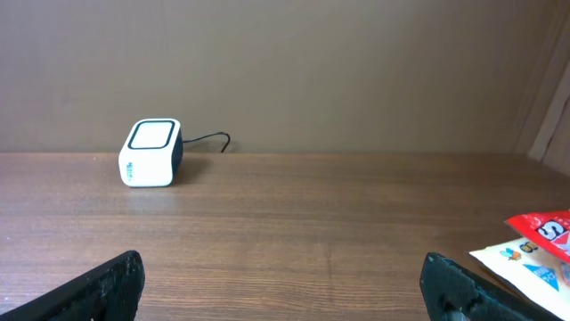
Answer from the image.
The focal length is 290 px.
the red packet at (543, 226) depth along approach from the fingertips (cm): 16.0
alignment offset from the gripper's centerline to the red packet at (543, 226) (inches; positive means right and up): +10.1, -4.2
